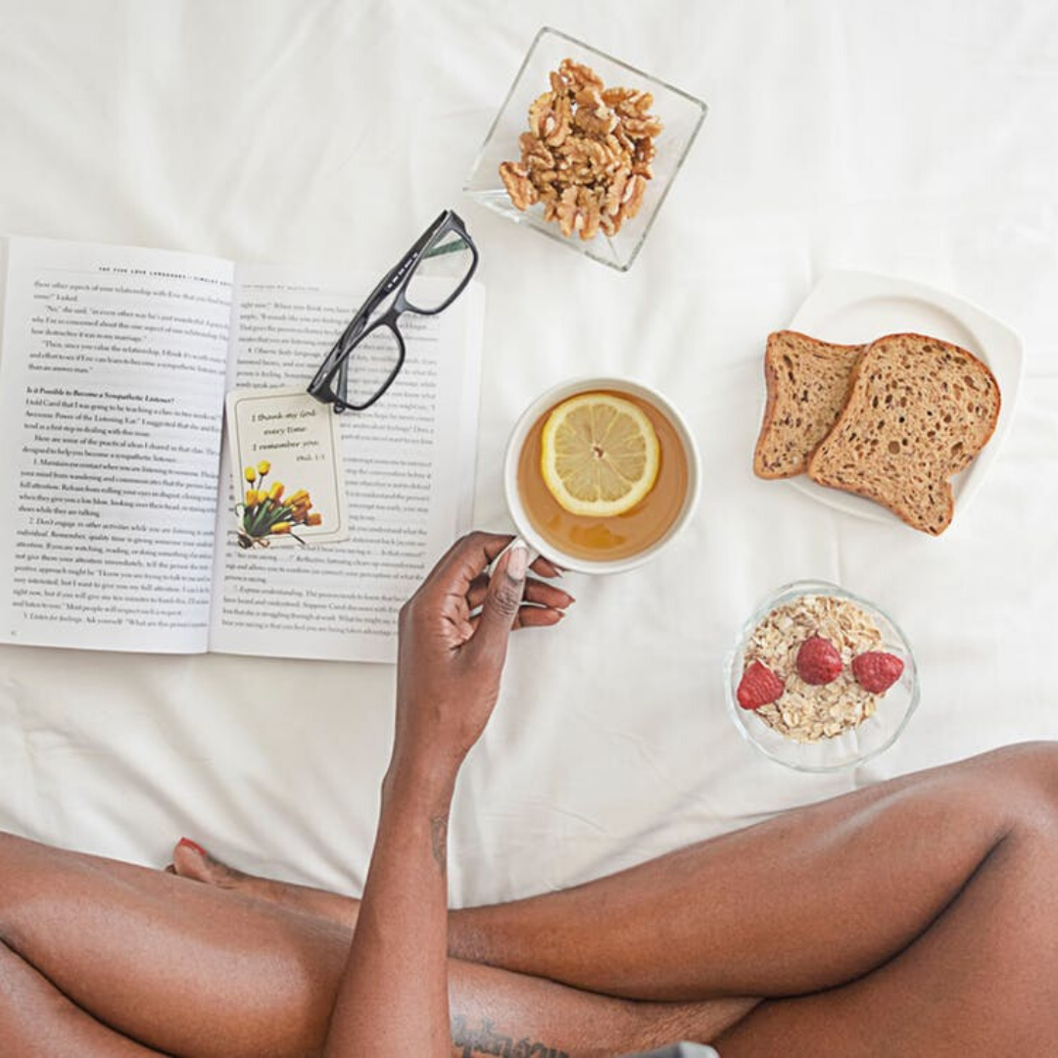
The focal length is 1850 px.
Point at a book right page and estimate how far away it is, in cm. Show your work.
Location: (378, 472)
Opposite edges: (317, 656), (371, 281)
Span in pixels = √((371 - 317)² + (656 - 281)²) = 379 px
Actual span ≈ 21.4 cm
Distance = focal length · actual span / span in pixels = 1850 · 21.4 / 379 = 104.5 cm
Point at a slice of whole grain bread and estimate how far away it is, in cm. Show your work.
Location: (910, 427)
Opposite edges: (870, 498), (956, 345)
Span in pixels = √((956 - 870)² + (498 - 345)²) = 176 px
Actual span ≈ 9.7 cm
Distance = focal length · actual span / span in pixels = 1850 · 9.7 / 176 = 102.0 cm
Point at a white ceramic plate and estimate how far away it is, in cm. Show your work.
Location: (917, 314)
Opposite edges: (860, 272), (981, 481)
Span in pixels = √((981 - 860)² + (481 - 272)²) = 241 px
Actual span ≈ 13.5 cm
Distance = focal length · actual span / span in pixels = 1850 · 13.5 / 241 = 103.6 cm
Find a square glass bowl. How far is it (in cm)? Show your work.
Location: (516, 121)
Opposite edges: (489, 130), (684, 158)
Span in pixels = √((684 - 489)² + (158 - 130)²) = 197 px
Actual span ≈ 11.0 cm
Distance = focal length · actual span / span in pixels = 1850 · 11.0 / 197 = 103.3 cm
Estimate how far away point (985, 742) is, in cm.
103.6
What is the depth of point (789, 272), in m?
1.042
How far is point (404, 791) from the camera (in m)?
0.975
